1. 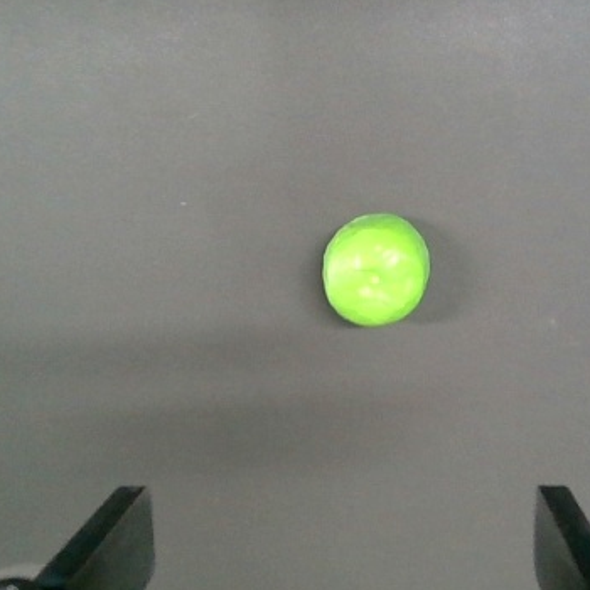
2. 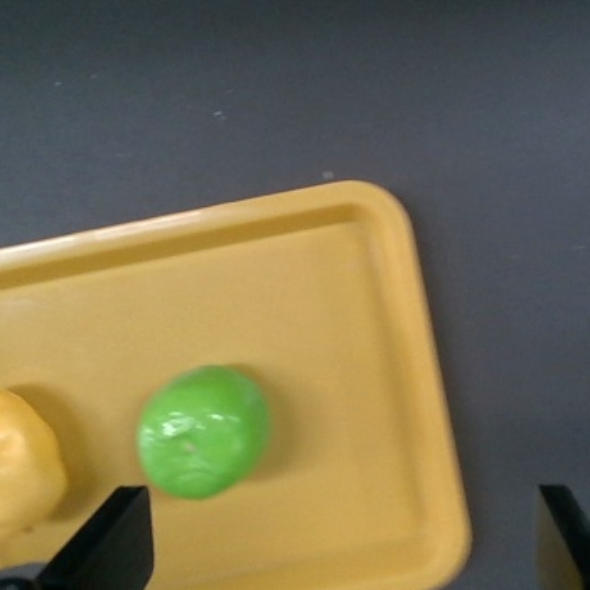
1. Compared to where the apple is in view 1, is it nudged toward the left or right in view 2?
left
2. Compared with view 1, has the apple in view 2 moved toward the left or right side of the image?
left
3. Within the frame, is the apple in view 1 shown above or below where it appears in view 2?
above
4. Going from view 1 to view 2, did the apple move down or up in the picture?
down
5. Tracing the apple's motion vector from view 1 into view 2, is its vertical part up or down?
down
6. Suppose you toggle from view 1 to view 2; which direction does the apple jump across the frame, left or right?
left
